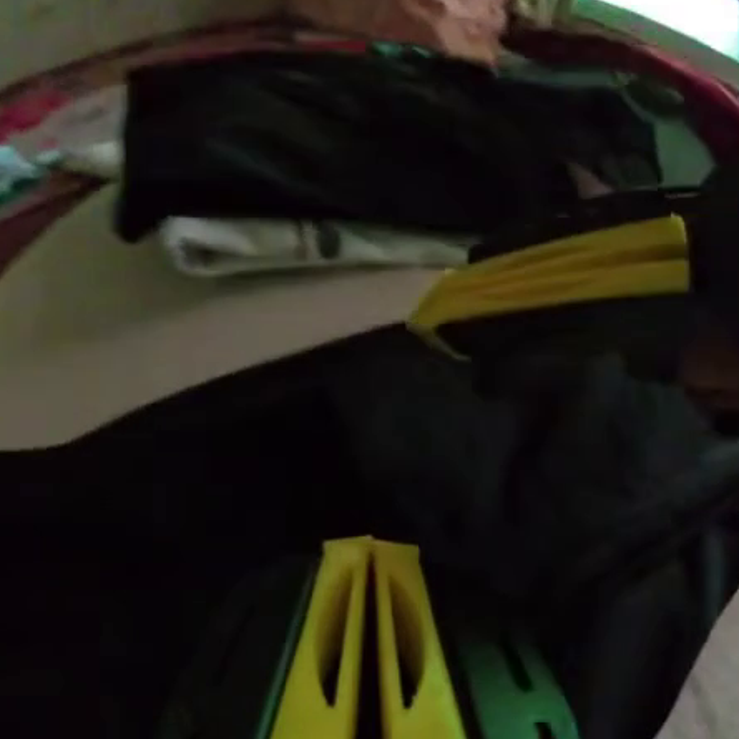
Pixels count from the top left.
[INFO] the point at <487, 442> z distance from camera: 0.377 meters.
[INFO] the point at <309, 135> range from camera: 0.491 meters.
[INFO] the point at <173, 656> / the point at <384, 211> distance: 0.461 meters.
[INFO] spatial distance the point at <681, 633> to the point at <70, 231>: 0.862 meters.
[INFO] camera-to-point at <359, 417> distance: 0.381 meters.
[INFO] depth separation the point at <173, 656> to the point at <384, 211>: 0.260 meters.
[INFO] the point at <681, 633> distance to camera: 0.282 meters.
